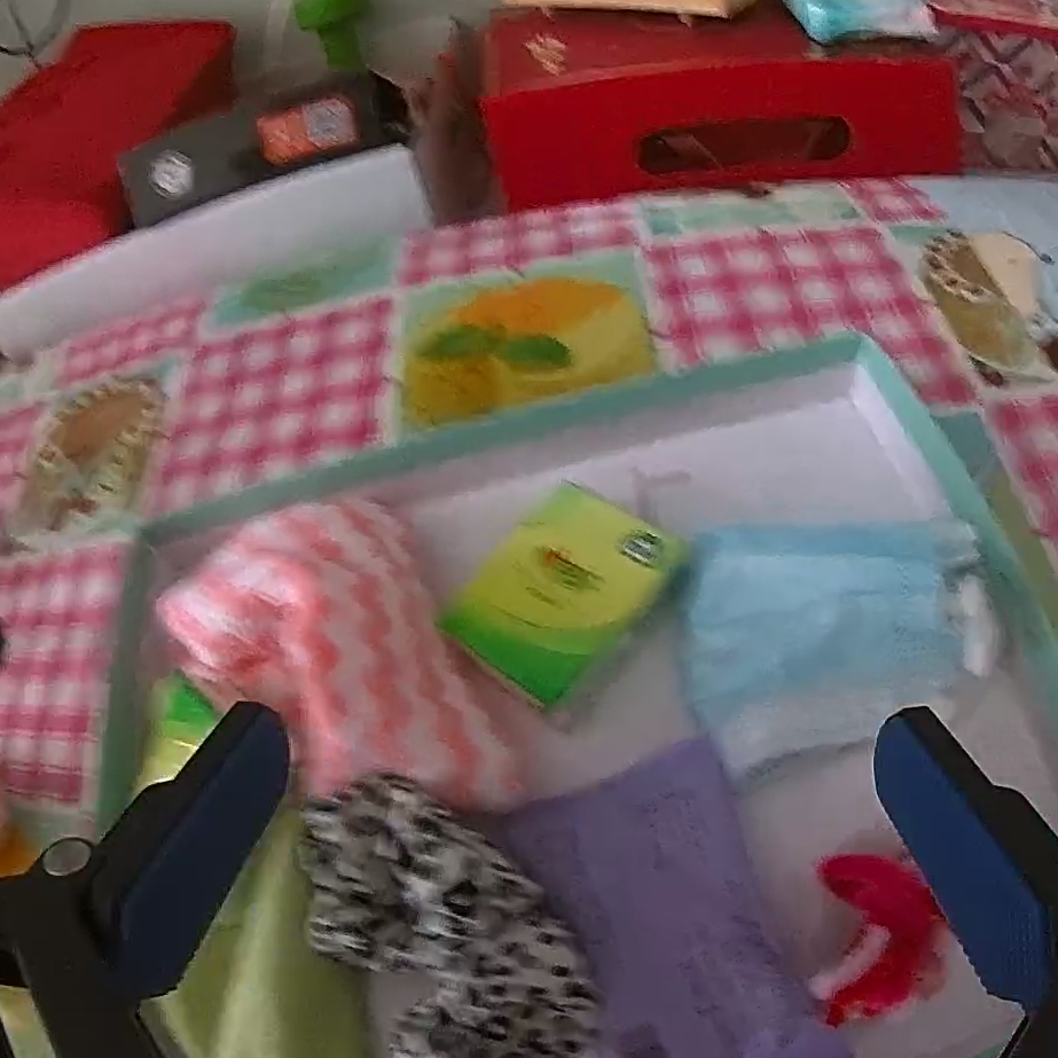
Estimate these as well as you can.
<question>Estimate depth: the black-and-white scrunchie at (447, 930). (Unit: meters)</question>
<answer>0.139 meters, roughly.</answer>
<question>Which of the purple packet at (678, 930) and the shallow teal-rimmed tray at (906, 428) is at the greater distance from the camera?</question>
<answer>The farther one is the shallow teal-rimmed tray.</answer>
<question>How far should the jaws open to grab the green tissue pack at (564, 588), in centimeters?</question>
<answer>I'd estimate 6.2 centimeters.</answer>
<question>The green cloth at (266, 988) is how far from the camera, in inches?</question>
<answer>Roughly 5.5 inches.</answer>
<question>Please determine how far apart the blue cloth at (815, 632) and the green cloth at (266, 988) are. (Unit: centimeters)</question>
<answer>Just about 17.8 centimeters.</answer>
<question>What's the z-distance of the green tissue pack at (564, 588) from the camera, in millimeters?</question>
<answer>I'd estimate 200 millimeters.</answer>
